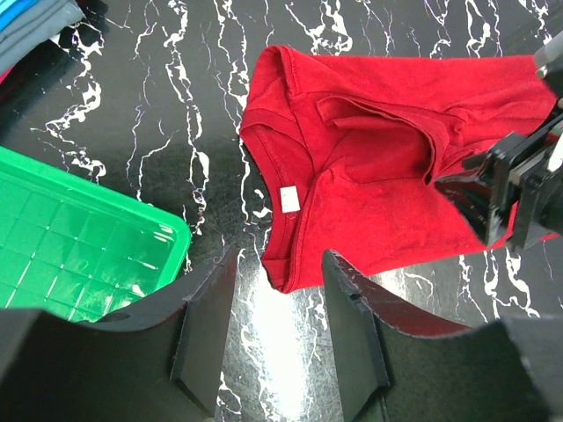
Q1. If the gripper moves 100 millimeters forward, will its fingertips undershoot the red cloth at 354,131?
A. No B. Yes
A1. B

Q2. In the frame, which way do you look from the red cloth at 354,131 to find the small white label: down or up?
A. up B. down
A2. B

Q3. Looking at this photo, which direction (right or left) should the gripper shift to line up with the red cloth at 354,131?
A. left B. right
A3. B

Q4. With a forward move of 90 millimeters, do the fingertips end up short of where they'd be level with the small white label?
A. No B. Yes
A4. B

